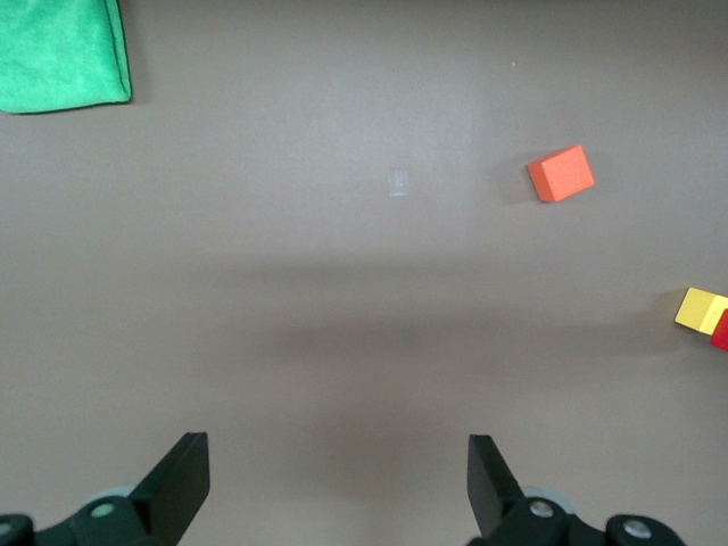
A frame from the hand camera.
the point at <569, 242> distance to camera (cm) ... 56.7
the point at <77, 303> camera distance (cm) ... 57.5
Distance (the point at <569, 242>, the point at <256, 57>) (cm) ... 45.1
